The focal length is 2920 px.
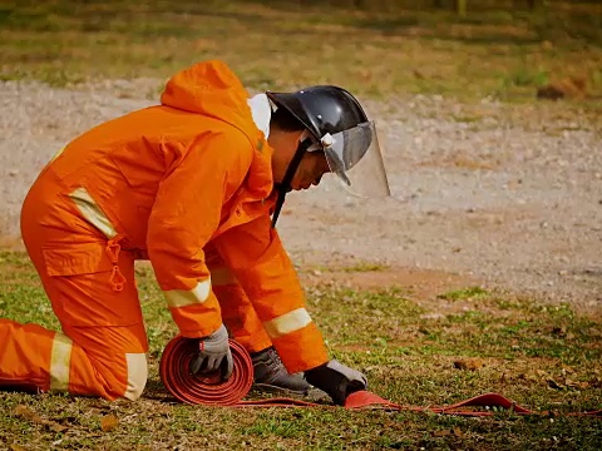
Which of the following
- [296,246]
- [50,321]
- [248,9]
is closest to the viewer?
[50,321]

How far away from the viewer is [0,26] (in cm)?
3733

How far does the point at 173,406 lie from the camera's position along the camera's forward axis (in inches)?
426

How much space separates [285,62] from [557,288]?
57.1ft

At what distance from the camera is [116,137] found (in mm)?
10568

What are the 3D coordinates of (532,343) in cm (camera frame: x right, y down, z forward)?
(112, 57, 1409)

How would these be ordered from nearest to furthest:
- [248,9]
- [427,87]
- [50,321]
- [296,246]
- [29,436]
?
[29,436] → [50,321] → [296,246] → [427,87] → [248,9]

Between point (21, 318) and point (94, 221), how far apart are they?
3.58m

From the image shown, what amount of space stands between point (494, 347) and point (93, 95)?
15428 millimetres

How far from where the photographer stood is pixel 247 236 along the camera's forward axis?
35.6 feet

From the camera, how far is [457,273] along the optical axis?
57.5ft

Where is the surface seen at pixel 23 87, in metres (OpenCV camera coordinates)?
(-2.82, -1.41, 29.62)

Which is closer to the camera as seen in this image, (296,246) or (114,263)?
(114,263)

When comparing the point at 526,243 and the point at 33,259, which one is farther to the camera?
the point at 526,243

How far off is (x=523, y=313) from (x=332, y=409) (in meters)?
4.76

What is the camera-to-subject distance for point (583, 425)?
10480 millimetres

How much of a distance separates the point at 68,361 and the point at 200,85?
111cm

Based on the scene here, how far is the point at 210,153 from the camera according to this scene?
396 inches

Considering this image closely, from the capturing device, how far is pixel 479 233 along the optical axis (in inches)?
776

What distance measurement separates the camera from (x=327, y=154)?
415 inches

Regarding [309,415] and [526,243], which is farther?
[526,243]

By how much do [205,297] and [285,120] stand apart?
2.71 feet

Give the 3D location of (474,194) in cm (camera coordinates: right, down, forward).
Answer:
(131, -23, 2211)
